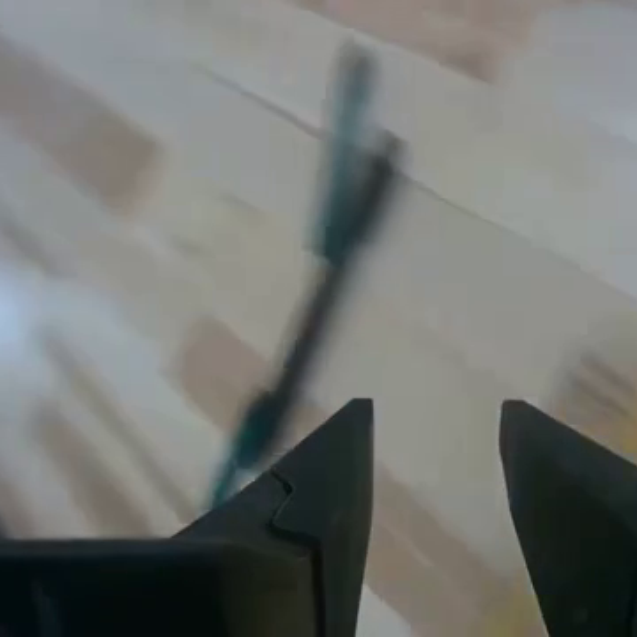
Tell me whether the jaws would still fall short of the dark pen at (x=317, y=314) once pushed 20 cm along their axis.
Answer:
no
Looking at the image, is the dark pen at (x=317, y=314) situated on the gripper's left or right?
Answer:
Left.
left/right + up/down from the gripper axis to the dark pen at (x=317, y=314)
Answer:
3.8 cm to the left / 2.3 cm down.
